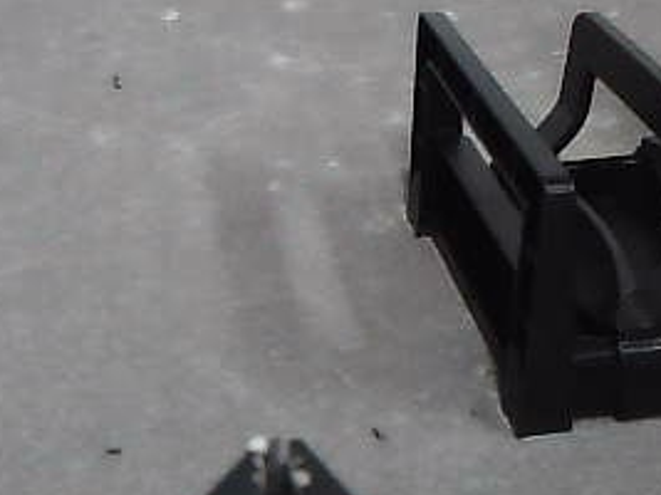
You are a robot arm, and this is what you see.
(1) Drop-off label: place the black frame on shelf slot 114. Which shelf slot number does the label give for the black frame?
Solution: Slot 114
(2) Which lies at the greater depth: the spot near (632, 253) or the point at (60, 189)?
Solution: The point at (60, 189)
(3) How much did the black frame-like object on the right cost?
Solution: I can't tell its price from the photo.
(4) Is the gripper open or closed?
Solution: The gripper is closed or very nearly closed.
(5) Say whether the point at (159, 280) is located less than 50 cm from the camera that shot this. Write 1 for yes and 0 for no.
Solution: 1
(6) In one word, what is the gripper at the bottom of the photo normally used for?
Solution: Grasping
